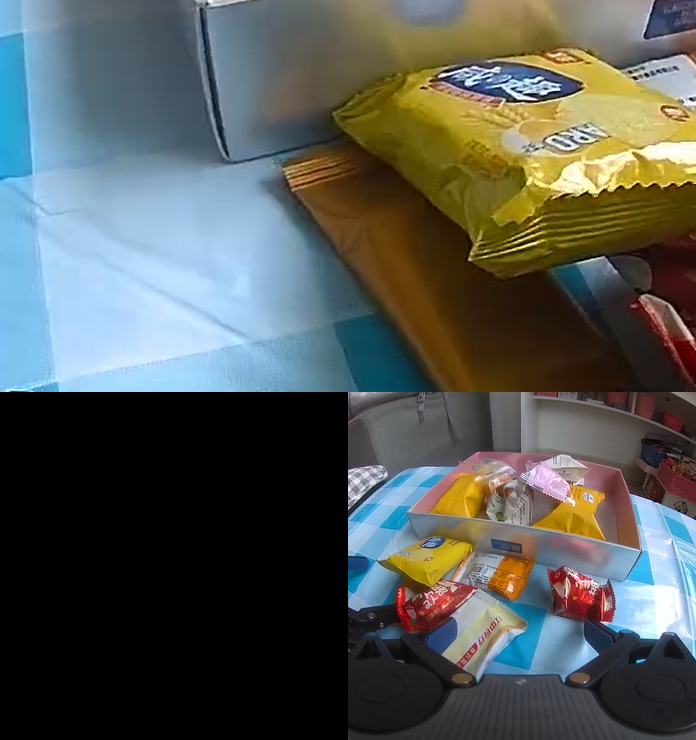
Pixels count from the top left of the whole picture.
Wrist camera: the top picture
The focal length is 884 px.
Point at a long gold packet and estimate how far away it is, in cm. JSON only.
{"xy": [479, 364], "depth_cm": 15.3}
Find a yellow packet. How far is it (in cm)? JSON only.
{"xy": [562, 151], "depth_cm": 13.6}
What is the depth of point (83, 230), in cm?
18.7
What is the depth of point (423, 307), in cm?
16.4
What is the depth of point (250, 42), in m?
0.179
